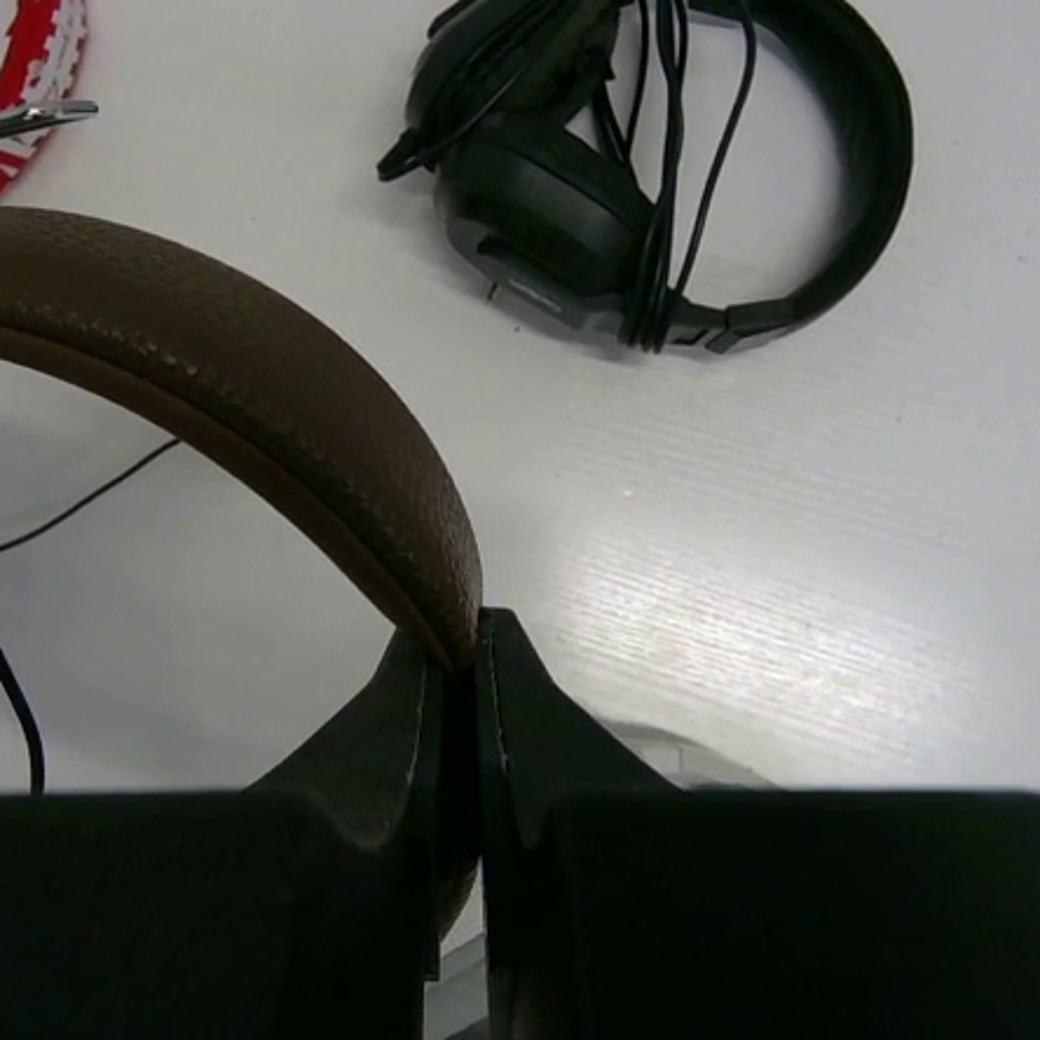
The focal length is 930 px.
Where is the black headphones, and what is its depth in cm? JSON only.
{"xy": [551, 214], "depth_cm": 31.4}
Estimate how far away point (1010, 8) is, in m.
0.392
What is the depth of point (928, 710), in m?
0.365
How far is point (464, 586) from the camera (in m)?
0.117
